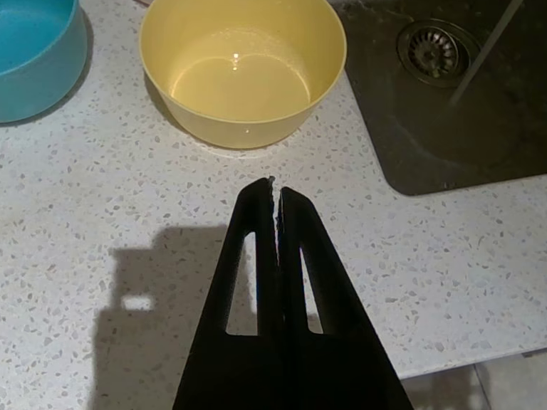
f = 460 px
**Estimate the camera's range to the spot at pixel column 6, row 393. Give it in inches. Answer in JSON.**
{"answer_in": 8.9}

**Work out how far the spot at pixel column 510, row 48 is from the camera's viewpoint. Give it in inches. Answer in JSON.**
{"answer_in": 15.2}

**From this vantage point, how far off is the spot at pixel column 90, row 400, in inches? Answer in JSON.**
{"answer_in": 9.1}

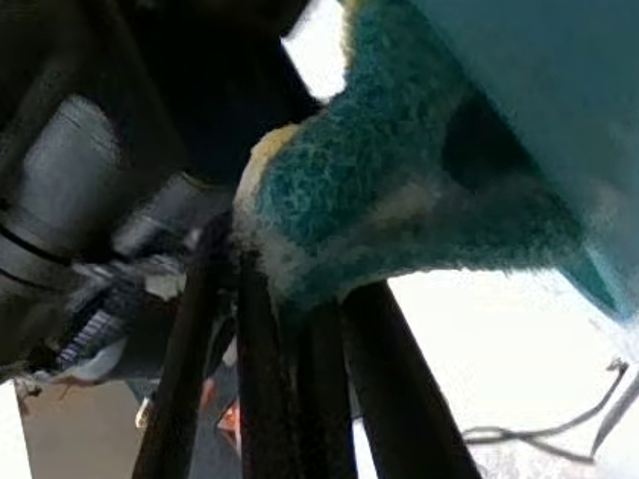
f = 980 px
**Estimate the camera's range to the spot at pixel column 413, row 461. Give it in inches. Answer in JSON.**
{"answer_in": 4.0}

**Work out how far the spot at pixel column 11, row 464 is from the camera's viewpoint. Give it in inches. Answer in JSON.**
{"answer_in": 62.5}

**From this vantage point, how far off is the spot at pixel column 336, row 388, in inches? Answer in JSON.**
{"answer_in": 4.3}

